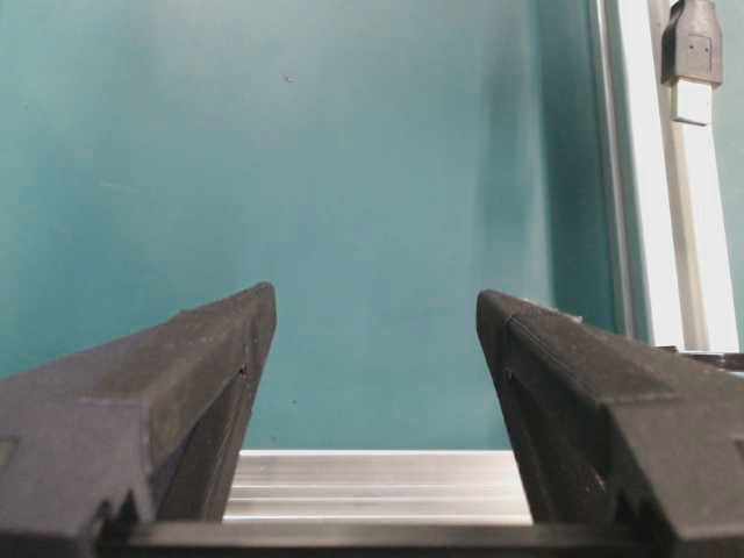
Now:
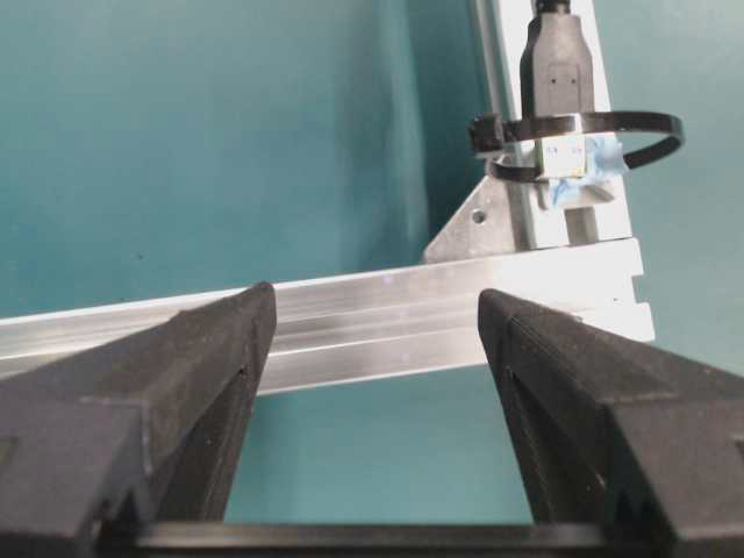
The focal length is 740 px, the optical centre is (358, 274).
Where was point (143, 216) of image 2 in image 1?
[301, 366]
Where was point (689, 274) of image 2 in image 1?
out of view
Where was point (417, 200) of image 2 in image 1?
hidden
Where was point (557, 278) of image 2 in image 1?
hidden
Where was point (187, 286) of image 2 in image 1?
[332, 435]
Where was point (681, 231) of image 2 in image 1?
out of view
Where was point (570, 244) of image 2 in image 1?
hidden
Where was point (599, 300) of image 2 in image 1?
hidden
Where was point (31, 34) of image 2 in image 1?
[226, 194]
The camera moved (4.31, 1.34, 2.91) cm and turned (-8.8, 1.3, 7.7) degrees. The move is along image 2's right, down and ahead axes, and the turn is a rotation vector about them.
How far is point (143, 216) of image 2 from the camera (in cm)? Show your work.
Match in image 1: (301, 366)
Lens distortion: small
Corrected for the turn = (301, 366) rotated by (8.8, -1.3, -7.7) degrees = (290, 260)
Shift in x = 290 - 143 = 147 px
Pixels from centre = 290 - 358 = -68 px
Depth = (focal length · move right - pixels from centre · move ahead) / shift = (740 · 4.31 - (-68) · 2.91) / 147 = (3189.4 - (-197.88)) / 147 = 3387.28 / 147 = 23.0 cm
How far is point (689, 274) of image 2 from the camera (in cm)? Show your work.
Match in image 1: out of view, so can't triangulate
Estimated depth ≈ 23.8 cm
